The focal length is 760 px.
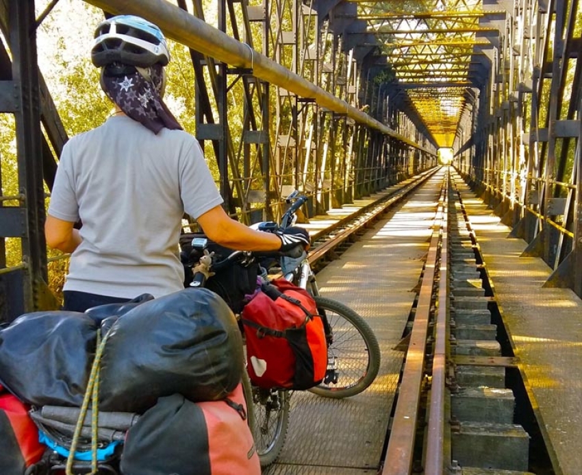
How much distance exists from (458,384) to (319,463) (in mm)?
1823

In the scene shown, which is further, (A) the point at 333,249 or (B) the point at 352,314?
(A) the point at 333,249

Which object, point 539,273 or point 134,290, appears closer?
point 134,290

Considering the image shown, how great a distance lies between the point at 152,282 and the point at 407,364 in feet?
9.59

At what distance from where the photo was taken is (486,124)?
3475cm

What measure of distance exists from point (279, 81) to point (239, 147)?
4.19 ft

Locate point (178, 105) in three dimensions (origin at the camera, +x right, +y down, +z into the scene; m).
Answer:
(-4.68, -5.49, 31.50)

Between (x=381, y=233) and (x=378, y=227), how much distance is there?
1.86 metres

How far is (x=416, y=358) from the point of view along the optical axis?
5.06 meters

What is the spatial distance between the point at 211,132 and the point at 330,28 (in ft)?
53.8

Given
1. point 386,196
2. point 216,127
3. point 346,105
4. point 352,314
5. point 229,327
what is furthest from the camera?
point 386,196

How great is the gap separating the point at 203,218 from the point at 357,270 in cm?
836

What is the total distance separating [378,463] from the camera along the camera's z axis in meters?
3.78

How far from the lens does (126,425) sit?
1.76 meters

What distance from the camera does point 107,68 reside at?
2361 mm

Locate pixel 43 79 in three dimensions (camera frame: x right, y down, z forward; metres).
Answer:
(-1.79, -1.14, 5.49)

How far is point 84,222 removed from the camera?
239cm

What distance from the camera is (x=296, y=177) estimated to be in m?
18.1

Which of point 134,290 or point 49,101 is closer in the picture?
point 134,290

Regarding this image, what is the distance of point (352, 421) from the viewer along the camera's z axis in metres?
4.37

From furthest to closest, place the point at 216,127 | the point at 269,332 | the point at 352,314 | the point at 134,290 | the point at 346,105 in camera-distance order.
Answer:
the point at 346,105 → the point at 216,127 → the point at 352,314 → the point at 269,332 → the point at 134,290

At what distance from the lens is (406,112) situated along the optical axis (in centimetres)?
6450

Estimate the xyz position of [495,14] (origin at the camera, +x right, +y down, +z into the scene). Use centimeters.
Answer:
(749, -815, 2780)
